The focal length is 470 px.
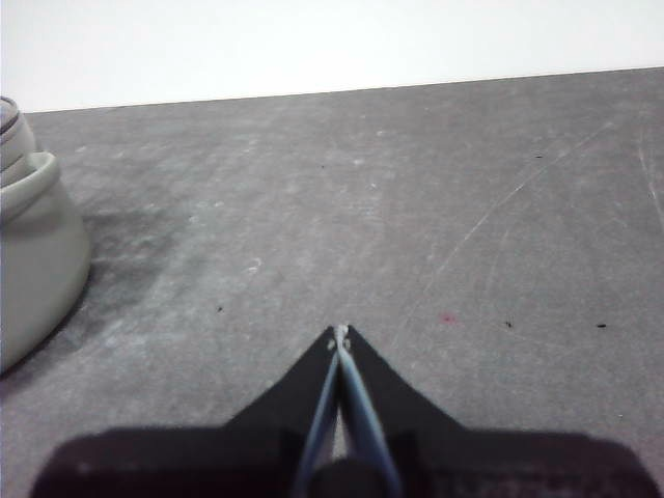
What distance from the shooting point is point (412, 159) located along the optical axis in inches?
19.90

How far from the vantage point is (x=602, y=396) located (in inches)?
9.44

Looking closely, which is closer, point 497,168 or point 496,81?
point 497,168

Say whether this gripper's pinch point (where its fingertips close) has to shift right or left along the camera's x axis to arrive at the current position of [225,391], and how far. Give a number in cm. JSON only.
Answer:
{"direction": "left", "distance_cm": 6.6}

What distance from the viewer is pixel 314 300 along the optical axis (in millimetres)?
330

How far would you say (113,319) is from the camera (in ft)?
1.115

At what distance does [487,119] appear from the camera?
22.52 inches

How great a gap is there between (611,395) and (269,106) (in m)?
0.622

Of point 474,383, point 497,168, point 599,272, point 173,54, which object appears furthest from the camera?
point 173,54

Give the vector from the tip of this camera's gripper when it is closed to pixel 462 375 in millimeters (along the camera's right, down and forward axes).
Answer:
(68, 45, 127)

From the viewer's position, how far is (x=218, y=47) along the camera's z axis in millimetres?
750

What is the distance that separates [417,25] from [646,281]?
52.3 centimetres

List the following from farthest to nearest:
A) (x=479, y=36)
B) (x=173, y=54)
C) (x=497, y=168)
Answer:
(x=173, y=54), (x=479, y=36), (x=497, y=168)

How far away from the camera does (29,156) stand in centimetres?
28.9

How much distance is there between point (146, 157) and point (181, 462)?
0.615 metres

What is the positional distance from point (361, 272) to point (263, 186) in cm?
19.2

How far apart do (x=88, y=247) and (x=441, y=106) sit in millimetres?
466

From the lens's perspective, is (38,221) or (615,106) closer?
(38,221)

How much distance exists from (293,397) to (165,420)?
0.205 metres

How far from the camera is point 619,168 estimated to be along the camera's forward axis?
1.418ft

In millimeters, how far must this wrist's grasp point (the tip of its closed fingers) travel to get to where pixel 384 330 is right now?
168

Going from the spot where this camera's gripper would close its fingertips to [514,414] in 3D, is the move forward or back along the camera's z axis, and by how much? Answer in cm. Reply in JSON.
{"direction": "forward", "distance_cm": 10.4}

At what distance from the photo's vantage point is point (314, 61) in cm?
73.9

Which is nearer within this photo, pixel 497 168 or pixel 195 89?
pixel 497 168

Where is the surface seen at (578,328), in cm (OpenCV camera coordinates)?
(14.1, 4.8, 27.9)

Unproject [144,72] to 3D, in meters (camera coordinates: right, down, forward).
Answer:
(-0.330, -0.297, 0.793)

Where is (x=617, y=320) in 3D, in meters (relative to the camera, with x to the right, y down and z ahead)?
(0.165, 0.043, 0.280)
